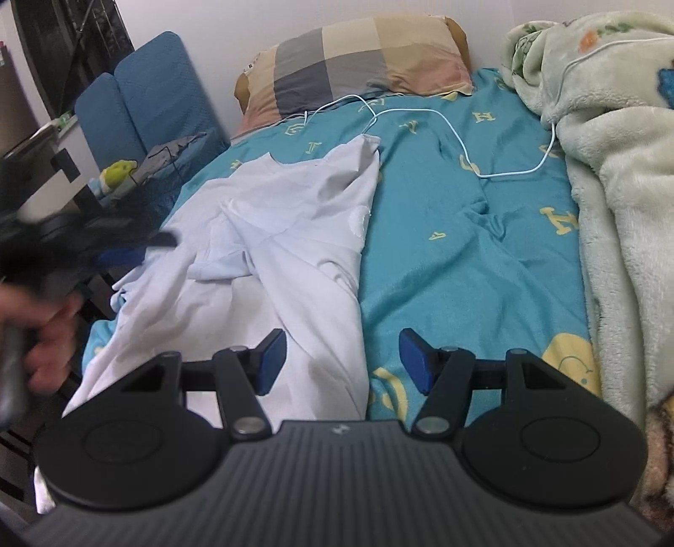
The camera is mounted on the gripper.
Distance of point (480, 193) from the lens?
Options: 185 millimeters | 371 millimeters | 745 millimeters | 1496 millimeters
371 millimeters
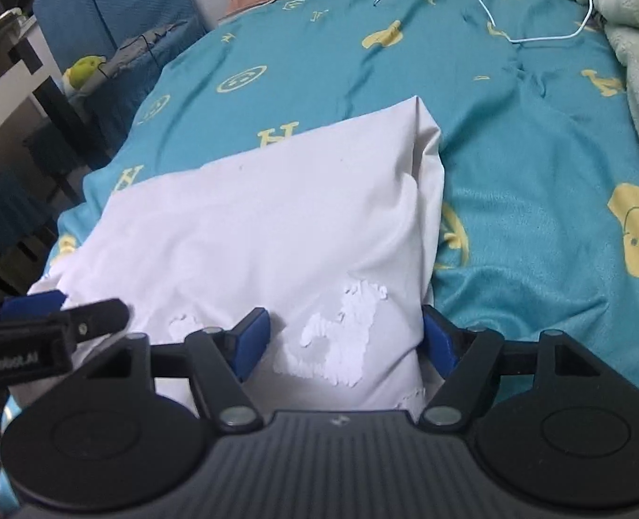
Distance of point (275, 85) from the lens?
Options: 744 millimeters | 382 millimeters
382 millimeters
